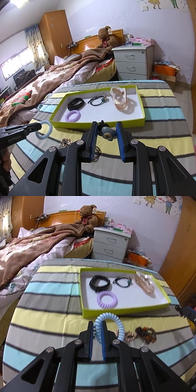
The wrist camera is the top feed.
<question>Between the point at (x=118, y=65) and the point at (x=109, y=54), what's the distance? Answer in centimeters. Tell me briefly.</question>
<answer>Looks like 20.2cm.</answer>
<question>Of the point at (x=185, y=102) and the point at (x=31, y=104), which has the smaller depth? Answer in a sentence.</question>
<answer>The point at (x=31, y=104) is nearer.</answer>
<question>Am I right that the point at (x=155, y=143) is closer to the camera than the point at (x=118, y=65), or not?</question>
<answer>yes</answer>
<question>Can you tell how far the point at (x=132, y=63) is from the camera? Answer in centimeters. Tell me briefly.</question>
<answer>91.0cm.</answer>
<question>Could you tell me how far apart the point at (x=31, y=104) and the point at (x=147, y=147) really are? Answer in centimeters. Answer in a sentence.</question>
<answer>It's about 80.2cm.</answer>
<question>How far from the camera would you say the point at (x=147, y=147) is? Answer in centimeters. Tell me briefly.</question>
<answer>6.4cm from the camera.</answer>
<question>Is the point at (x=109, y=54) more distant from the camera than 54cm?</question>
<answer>yes</answer>
